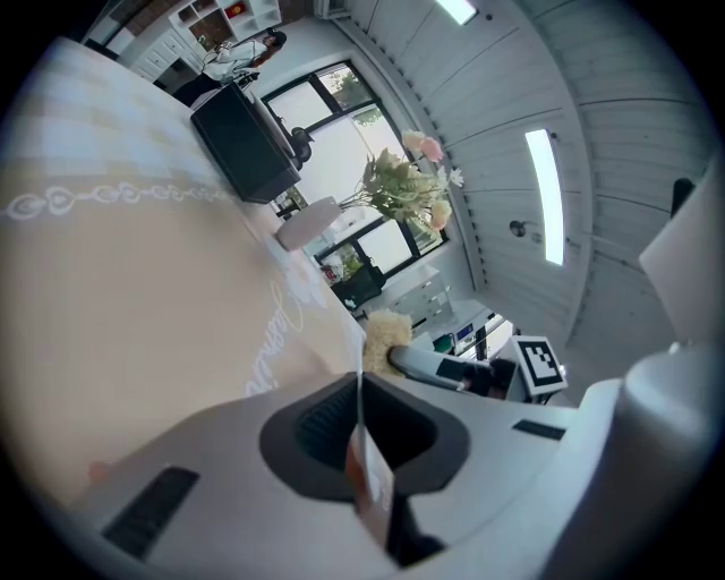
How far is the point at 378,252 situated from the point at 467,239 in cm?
144.6

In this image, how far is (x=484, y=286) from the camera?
2777mm

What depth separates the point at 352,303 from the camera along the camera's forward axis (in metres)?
2.262

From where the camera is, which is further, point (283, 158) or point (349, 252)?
point (349, 252)

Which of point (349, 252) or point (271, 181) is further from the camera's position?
point (349, 252)

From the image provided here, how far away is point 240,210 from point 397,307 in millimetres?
2193

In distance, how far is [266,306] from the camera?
0.505 feet

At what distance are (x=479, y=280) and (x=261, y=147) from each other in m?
3.407

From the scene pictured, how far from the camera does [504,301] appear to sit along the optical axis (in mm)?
2355

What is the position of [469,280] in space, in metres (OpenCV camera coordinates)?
(1.965, -0.146, 2.773)

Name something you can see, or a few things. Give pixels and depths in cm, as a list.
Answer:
- scrubber (383,334): 18.3 cm

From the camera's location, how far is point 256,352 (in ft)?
0.359

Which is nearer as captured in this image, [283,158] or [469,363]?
[469,363]

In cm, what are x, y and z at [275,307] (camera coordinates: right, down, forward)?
(-8.8, 2.0, 16.7)

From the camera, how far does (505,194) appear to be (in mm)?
1538

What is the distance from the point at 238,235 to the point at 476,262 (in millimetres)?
3233

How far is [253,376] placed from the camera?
94mm

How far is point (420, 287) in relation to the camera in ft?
7.438
